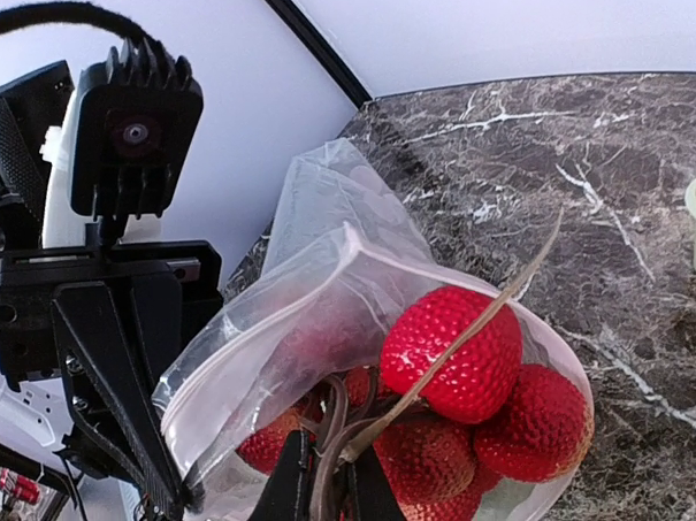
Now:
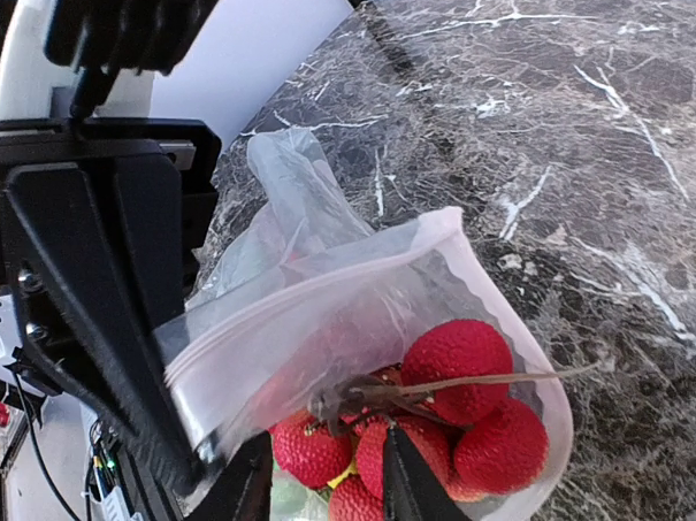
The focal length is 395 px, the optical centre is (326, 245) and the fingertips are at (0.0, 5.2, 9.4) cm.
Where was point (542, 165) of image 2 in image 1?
[530, 264]
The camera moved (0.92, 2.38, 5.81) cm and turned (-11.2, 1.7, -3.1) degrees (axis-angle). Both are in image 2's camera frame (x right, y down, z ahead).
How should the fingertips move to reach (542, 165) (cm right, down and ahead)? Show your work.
In image 1: (530, 264)
Lens distortion: too large to triangulate
Estimated depth ~ 26.0 cm
Right of the camera ~ 16.1 cm
Down from the camera ~ -6.0 cm
From the fingertips = (right, down, depth) - fingertips = (16.1, -6.0, 26.0) - (0.0, 5.2, 9.4) = (16.1, -11.2, 16.6) cm
If I closed now, would that point be between the fingertips? no
